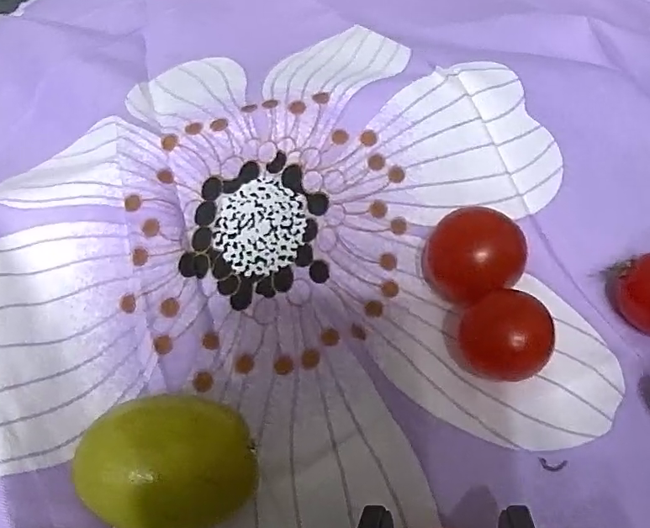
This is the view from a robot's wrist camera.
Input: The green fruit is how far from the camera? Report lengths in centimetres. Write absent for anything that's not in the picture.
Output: 10.4 cm
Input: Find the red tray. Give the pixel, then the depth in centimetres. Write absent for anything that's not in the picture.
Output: absent
